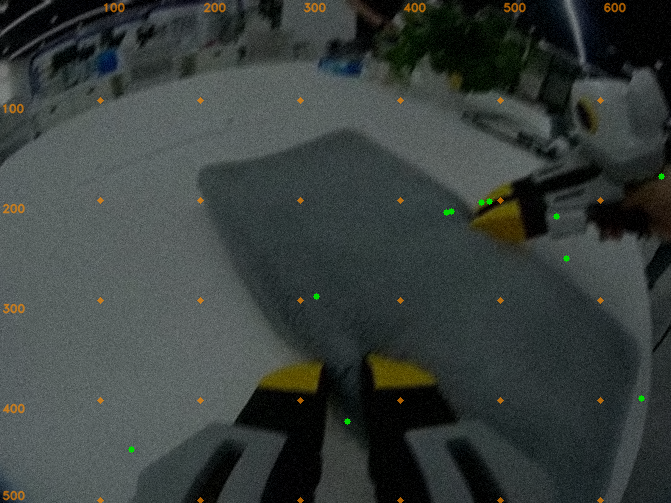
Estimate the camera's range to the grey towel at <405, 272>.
15.5 cm

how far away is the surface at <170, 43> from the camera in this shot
152.5 cm

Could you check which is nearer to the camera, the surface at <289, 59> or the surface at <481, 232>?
the surface at <481, 232>

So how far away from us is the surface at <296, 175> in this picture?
20.9 cm

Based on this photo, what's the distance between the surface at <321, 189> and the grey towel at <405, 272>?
8.9 cm

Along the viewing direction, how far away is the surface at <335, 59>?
70.4 cm

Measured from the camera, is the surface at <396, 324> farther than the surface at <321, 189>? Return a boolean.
false

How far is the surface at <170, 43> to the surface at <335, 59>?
207.3 cm

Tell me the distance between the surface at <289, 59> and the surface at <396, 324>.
286.7 cm

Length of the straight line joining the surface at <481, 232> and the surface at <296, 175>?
15.3 cm

